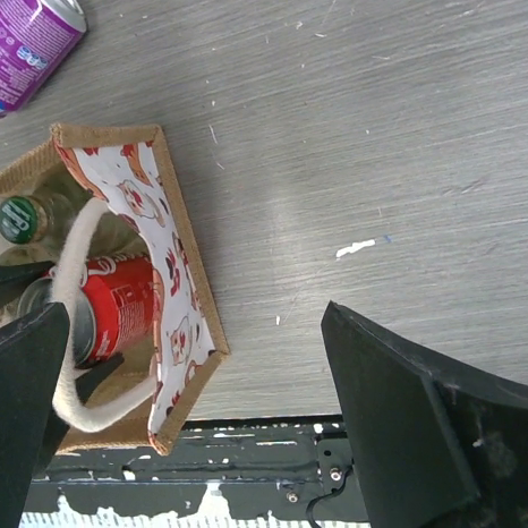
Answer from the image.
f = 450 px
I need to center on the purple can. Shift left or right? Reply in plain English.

Left, as far as I can tell.

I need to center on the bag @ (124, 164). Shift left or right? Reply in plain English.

Left, as far as I can tell.

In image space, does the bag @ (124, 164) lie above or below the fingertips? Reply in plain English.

In the photo, the bag @ (124, 164) is above the fingertips.

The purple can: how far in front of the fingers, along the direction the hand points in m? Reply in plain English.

Around 0.264 m forward.

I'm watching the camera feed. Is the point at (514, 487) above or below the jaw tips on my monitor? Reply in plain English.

In the picture, the point at (514, 487) is below the jaw tips.

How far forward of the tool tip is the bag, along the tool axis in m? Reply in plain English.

Still 0.165 m.

